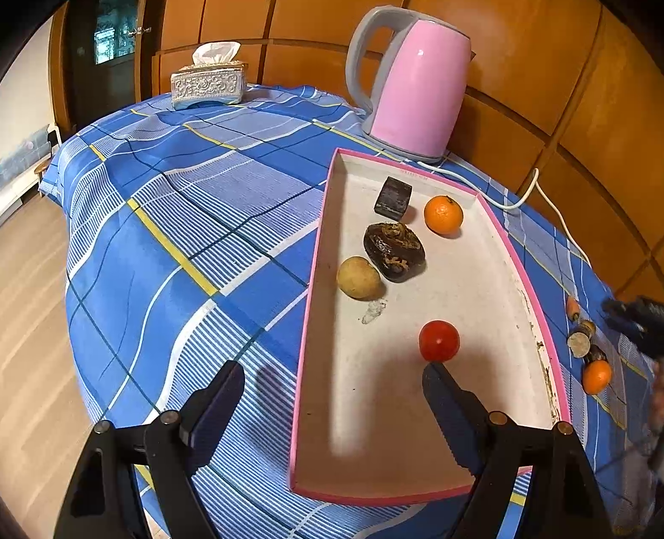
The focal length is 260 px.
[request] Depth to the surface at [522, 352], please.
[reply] Roughly 16.7 centimeters.
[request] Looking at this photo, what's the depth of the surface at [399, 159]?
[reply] Roughly 35.4 centimeters.
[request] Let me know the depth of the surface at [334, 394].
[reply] Roughly 12.6 centimeters.
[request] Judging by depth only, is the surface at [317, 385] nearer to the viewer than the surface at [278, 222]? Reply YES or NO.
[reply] YES.
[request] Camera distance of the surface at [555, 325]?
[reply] Roughly 21.3 centimeters.
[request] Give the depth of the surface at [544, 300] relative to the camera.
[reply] Roughly 23.6 centimeters.
